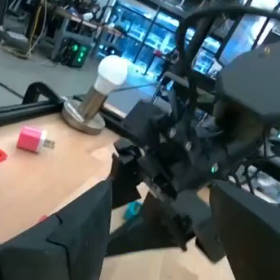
Operator: Pixel (x=243, y=207) and pixel (x=4, y=78): which is further from the camera? Return JSON.
Robot: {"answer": "pixel (x=4, y=78)"}
Operator: Which is the more distant of pixel (x=9, y=83) and pixel (x=3, y=154)? Return JSON.
Robot: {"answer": "pixel (x=9, y=83)"}
Operator: Say how far pixel (x=3, y=154) is from pixel (x=2, y=227). Give it in millimeters. Roughly is fine. Return JSON.
Robot: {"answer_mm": 69}
Operator: depth of pixel (x=2, y=227)
Give it in millimeters. Roughly is fine. Return JSON.
Robot: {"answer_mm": 242}
Operator: What distance separates pixel (x=4, y=78) from pixel (x=254, y=74)? Give it in millimeters. Roughly is fine. Return JSON.
Robot: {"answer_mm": 2966}
